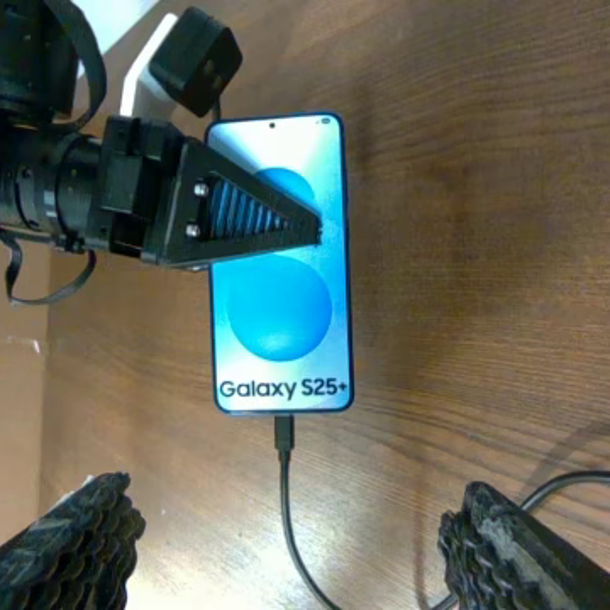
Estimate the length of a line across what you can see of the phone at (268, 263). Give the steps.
Real size ~ 7.1 cm
Opposite edges: (211, 266), (348, 261)
Apparent size = sqrt((348 - 211)**2 + (266 - 261)**2) = 137 px
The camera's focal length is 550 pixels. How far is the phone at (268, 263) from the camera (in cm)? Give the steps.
Distance = focal length * real size / apparent size = 550 * 7.1 / 137 = 28.5 cm
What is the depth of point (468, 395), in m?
0.28
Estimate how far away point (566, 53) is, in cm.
24.8
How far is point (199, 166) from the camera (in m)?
0.26
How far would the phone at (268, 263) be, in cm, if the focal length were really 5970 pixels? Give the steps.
Distance = focal length * real size / apparent size = 5970 * 7.1 / 137 = 309.4 cm
